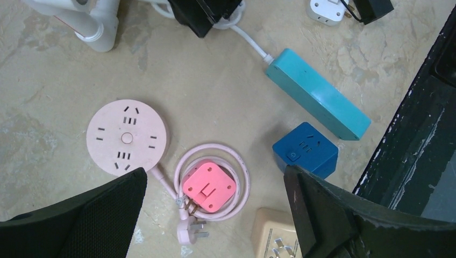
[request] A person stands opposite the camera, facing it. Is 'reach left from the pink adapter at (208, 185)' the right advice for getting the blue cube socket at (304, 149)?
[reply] Yes.
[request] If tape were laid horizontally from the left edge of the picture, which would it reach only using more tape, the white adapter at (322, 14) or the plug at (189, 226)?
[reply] The white adapter.
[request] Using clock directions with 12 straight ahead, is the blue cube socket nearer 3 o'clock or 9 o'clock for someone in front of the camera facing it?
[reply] 9 o'clock.
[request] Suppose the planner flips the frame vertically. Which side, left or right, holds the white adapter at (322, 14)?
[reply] Right.
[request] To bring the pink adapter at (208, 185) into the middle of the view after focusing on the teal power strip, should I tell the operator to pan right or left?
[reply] Left.
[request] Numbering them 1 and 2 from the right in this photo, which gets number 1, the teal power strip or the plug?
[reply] The teal power strip.
